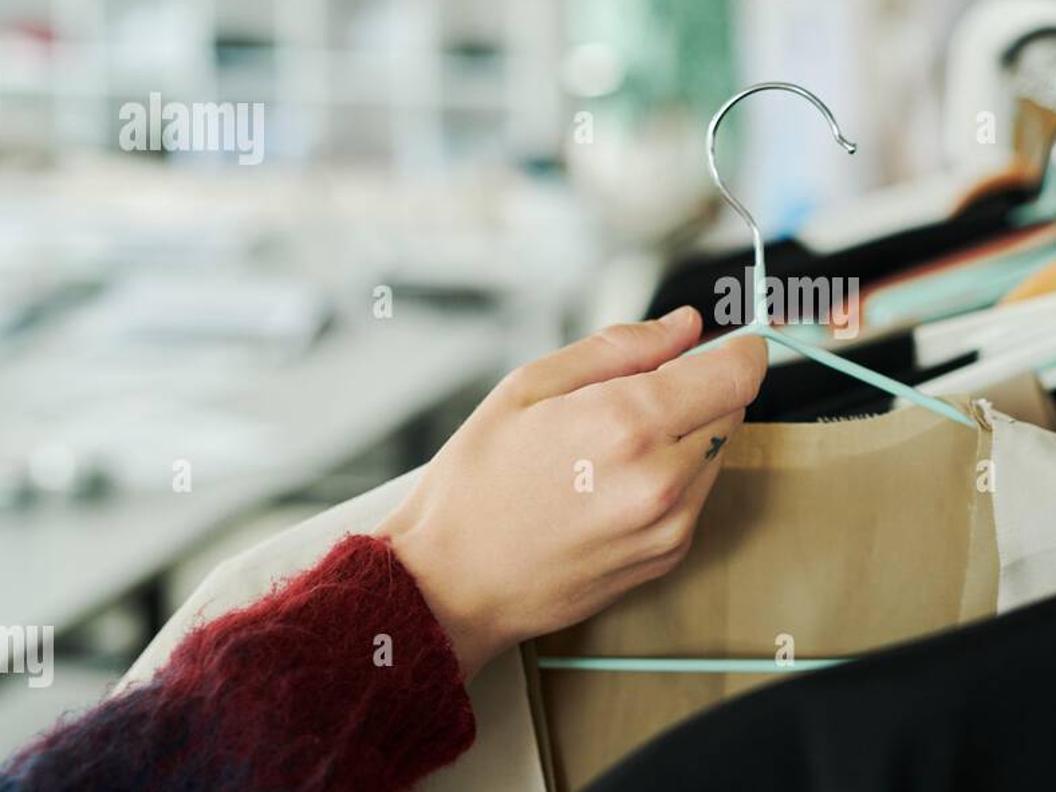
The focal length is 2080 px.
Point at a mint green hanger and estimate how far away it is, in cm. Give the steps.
Location: (791, 343)
Edge pixels: (692, 672), (827, 107)
Size in the image = √((827 - 692)² + (672 - 107)²) = 581 px
True size ≈ 24.4 cm
Distance from the camera = focal length × true size / size in the image = 2080 × 24.4 / 581 = 87.4 cm
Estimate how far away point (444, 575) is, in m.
0.821
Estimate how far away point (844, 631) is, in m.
0.901
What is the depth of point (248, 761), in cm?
77.7
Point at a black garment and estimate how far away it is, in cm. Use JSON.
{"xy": [909, 772], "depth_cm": 73.5}
